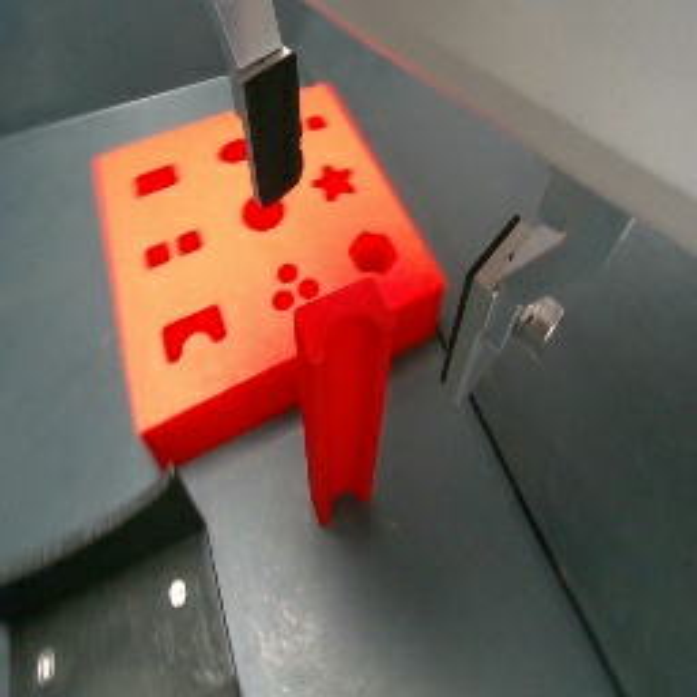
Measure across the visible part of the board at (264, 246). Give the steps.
Real size ≈ 23.2 cm
Opposite edges: (114, 322), (389, 183)
Apparent size = √((389 − 114)² + (322 − 183)²) = 308 px
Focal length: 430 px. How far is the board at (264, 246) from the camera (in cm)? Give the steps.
Distance from the camera = focal length × real size / apparent size = 430 × 23.2 / 308 = 32.4 cm
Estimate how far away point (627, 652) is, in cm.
24.2
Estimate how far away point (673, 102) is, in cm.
5.6
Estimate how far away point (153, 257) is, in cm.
32.6
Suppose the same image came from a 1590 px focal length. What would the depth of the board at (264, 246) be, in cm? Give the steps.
Distance from the camera = focal length × real size / apparent size = 1590 × 23.2 / 308 = 119.8 cm
